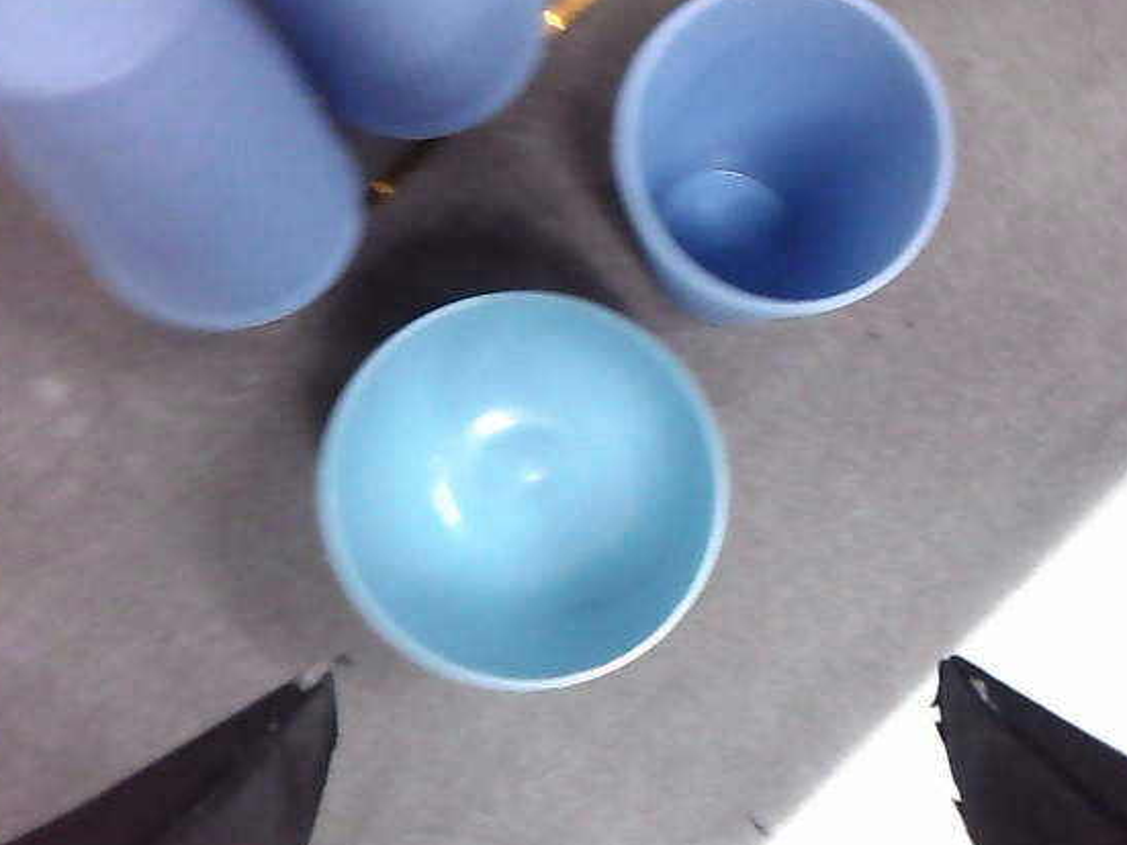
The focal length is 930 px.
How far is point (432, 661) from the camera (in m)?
0.276
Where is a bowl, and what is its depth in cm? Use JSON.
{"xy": [522, 496], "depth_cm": 32.6}
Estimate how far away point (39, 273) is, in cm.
32.6
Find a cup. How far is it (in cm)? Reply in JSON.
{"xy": [784, 144], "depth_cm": 30.3}
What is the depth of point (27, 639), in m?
0.326
